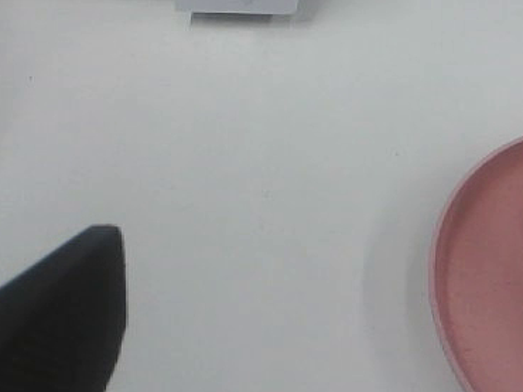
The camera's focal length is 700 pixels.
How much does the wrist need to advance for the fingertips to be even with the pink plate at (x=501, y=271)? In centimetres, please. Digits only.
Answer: 21.4
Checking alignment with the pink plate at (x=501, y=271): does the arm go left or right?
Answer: right
